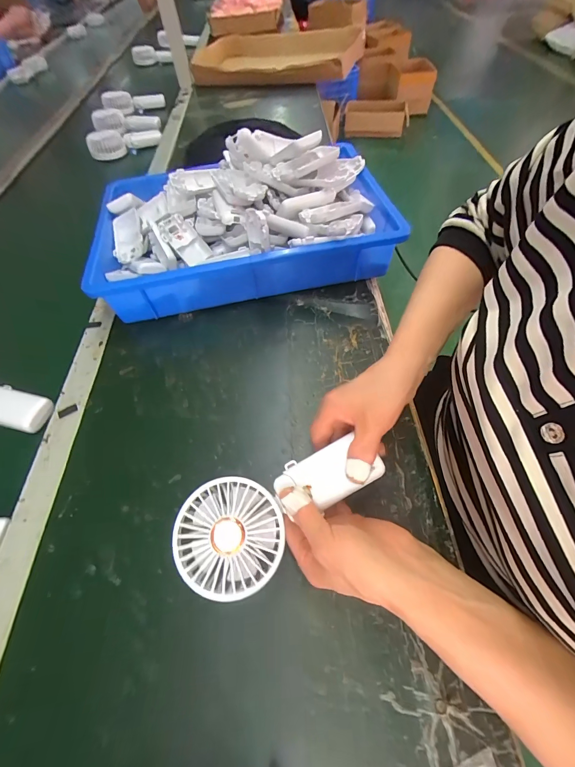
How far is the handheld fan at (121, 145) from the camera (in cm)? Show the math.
Opposite edges: (85, 140), (160, 140)
Actual span: about 20.1 cm
Span in the image = 160 - 85 = 75 px
Focal length: about 310 px
Distance from the camera = focal length * actual span / span in the image = 310 * 20.1 / 75 = 83.1 cm
